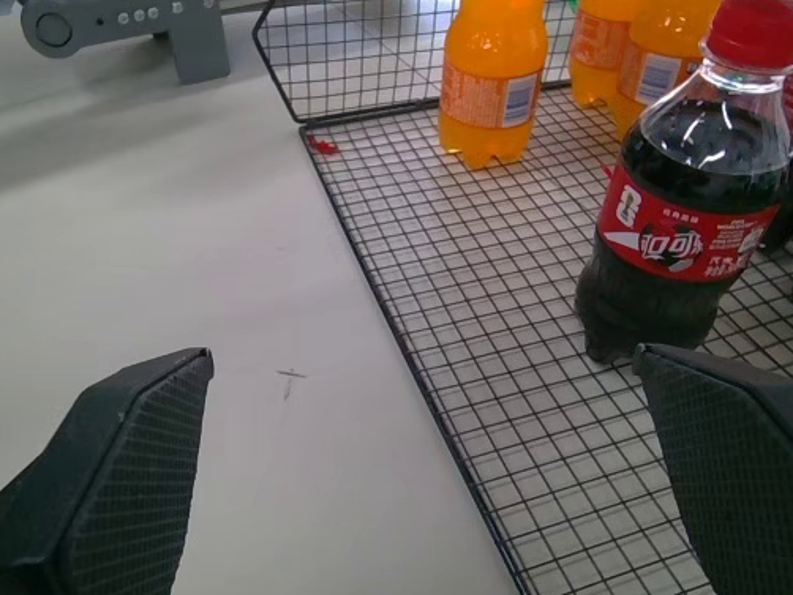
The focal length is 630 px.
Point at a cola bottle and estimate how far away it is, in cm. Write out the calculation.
Position in the image: (684, 220)
Endpoints: (622, 149), (776, 210)
Apparent size = sqrt((776 - 622)^2 + (210 - 149)^2) = 166 px
Actual size ≈ 6.1 cm
Depth = focal length * actual size / apparent size = 630 * 6.1 / 166 = 23.2 cm
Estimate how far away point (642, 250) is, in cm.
24.9
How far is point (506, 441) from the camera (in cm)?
26.6
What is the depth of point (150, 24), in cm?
45.6
